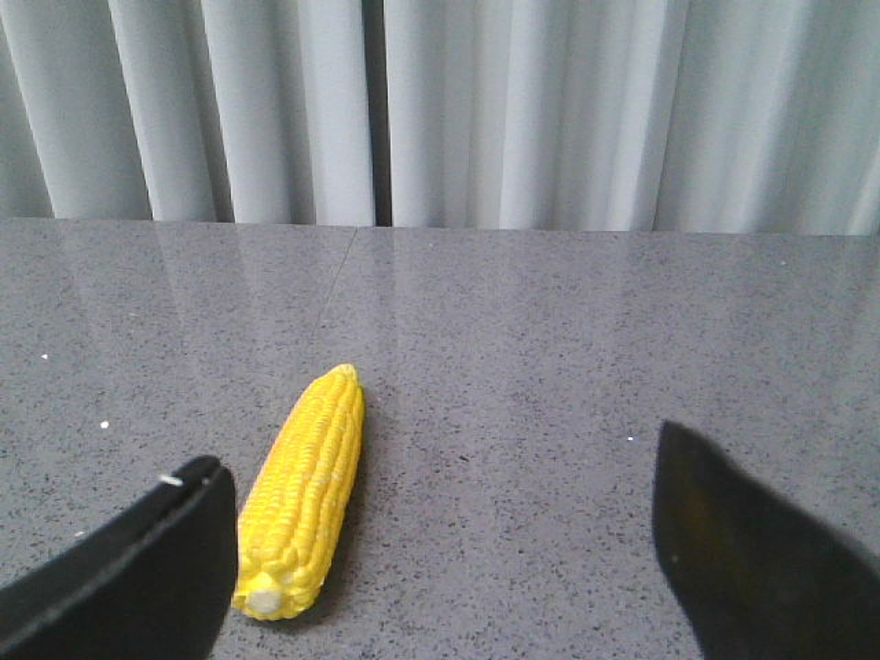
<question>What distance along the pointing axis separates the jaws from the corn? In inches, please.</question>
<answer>6.4 inches ahead.</answer>
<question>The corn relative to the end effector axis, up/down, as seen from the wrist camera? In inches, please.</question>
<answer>Roughly 4.8 inches down.</answer>
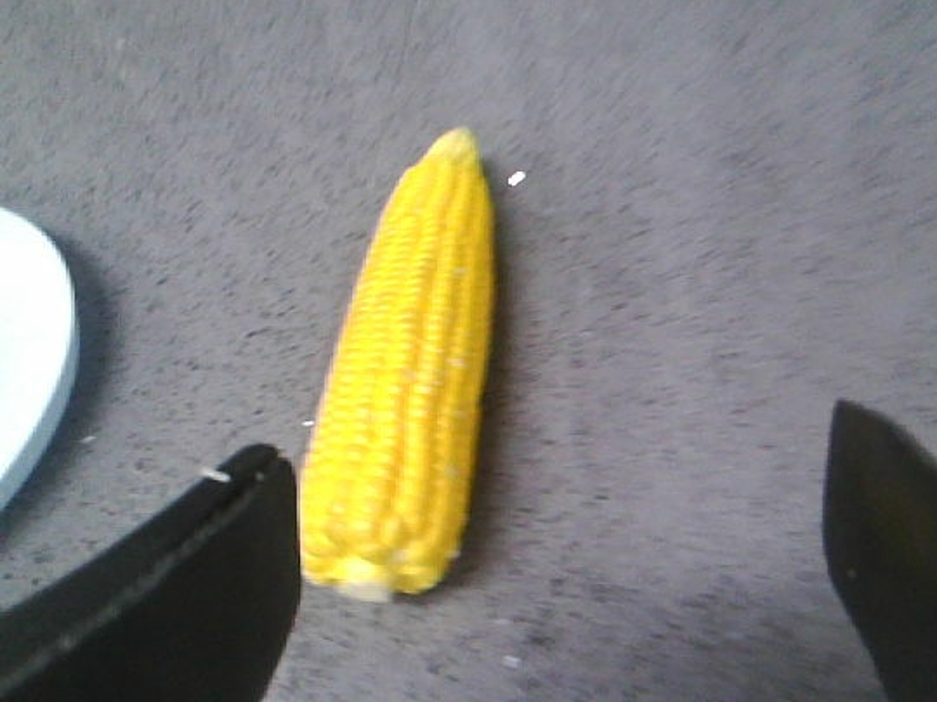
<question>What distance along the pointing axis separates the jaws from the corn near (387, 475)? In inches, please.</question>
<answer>3.9 inches ahead.</answer>
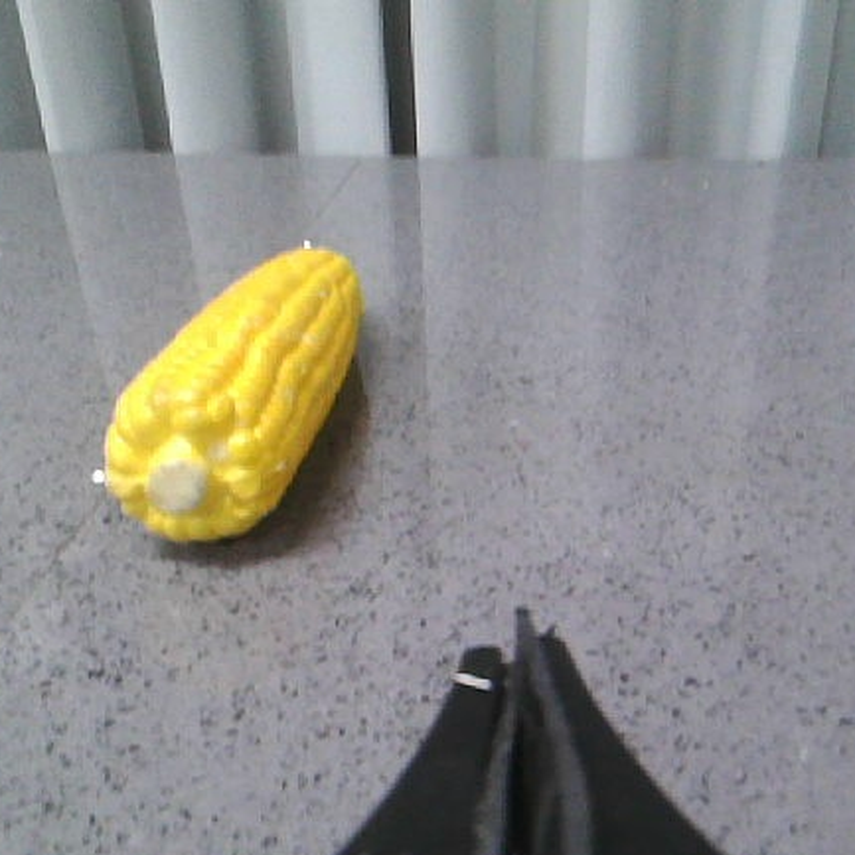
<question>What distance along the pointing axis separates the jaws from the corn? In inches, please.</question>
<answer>5.1 inches ahead.</answer>
